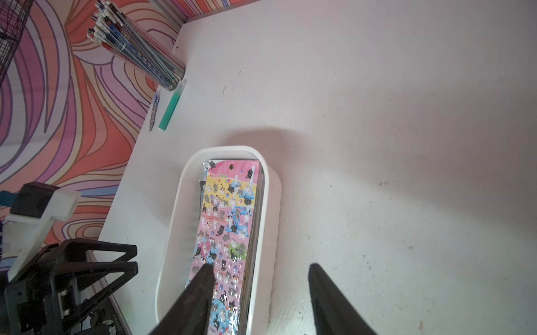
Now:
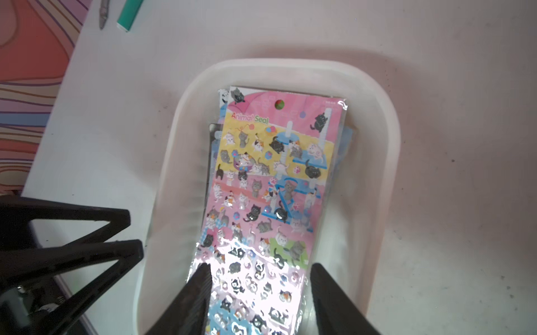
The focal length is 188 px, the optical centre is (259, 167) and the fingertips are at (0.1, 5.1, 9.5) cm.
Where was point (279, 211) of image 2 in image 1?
[232, 227]
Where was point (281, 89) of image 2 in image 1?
[232, 158]
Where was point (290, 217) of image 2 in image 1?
[238, 229]
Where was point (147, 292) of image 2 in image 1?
[161, 290]
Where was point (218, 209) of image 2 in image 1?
[203, 231]
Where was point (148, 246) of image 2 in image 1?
[163, 262]
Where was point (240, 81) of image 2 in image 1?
[212, 157]
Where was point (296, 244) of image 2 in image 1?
[240, 245]
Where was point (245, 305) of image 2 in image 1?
[216, 289]
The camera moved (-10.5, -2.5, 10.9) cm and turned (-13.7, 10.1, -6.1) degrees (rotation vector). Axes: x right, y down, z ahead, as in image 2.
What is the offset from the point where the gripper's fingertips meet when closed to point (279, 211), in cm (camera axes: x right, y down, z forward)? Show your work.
In image 1: (232, 227)
Lens distortion: small
With the camera's turn undone = (232, 227) rotated by (13.7, -10.1, 6.1) degrees = (195, 177)
Parallax in x = 195 - 279 = -84 px
Pixels from centre = 195 - 259 = -64 px
Depth = (focal length · move right - pixels from centre · move ahead) / parallax = (188 · (-10.5) - (-64) · 10.9) / (-84) = (-1974 - (-697.6)) / (-84) = -1276.4 / (-84) = 15.2 cm
Right of the camera ≈ 1.6 cm
Down from the camera ≈ 3.3 cm
Offset = (right, down, depth) - fingertips = (1.6, 3.3, 15.2) - (0.1, 5.1, 9.5) = (1.5, -1.8, 5.7) cm
Between the fingers? no
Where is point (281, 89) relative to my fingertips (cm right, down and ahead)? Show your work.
In image 1: (232, 158)
Lens distortion: small
With the camera's turn undone = (232, 158) rotated by (13.7, -10.1, 6.1) degrees = (199, 105)
Parallax in x = 199 - 281 = -82 px
Pixels from centre = 199 - 259 = -60 px
Depth = (focal length · move right - pixels from centre · move ahead) / parallax = (188 · (-10.5) - (-60) · 10.9) / (-82) = (-1974 - (-654)) / (-82) = -1320 / (-82) = 16.1 cm
Right of the camera ≈ 1.9 cm
Down from the camera ≈ -6.2 cm
Offset = (right, down, depth) - fingertips = (1.9, -6.2, 16.1) - (0.1, 5.1, 9.5) = (1.8, -11.3, 6.6) cm
Between the fingers? no
